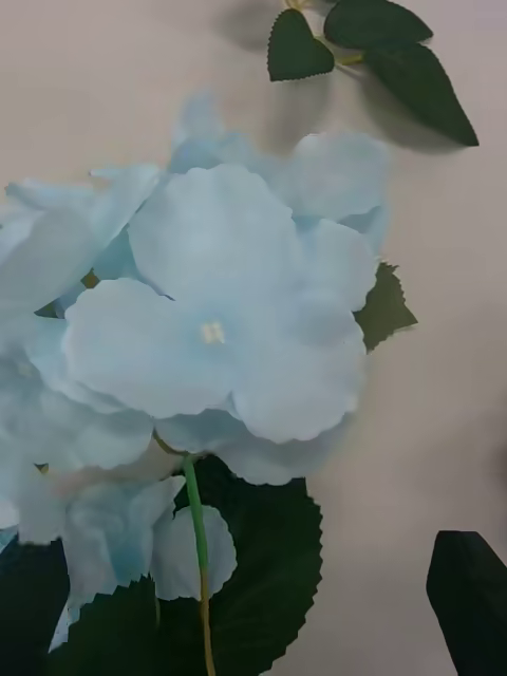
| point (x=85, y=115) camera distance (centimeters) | 19 |
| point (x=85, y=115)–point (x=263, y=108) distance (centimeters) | 9 |
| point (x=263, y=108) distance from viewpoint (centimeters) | 21 |
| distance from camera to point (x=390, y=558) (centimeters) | 20 |
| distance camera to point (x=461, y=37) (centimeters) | 22 |
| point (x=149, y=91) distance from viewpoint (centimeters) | 20 |
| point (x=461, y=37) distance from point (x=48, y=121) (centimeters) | 22 |
